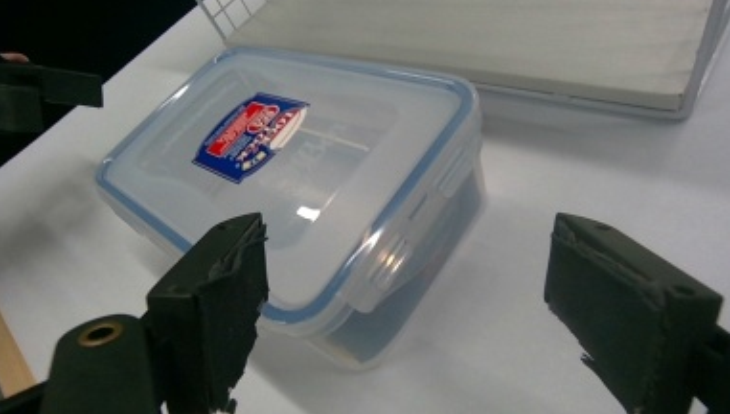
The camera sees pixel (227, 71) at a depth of 10.0 in.
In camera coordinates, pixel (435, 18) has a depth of 12.3 in.
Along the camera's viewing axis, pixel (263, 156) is 7.3 in out.
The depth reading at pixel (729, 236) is 6.4 in.
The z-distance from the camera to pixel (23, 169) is 17.1 in.
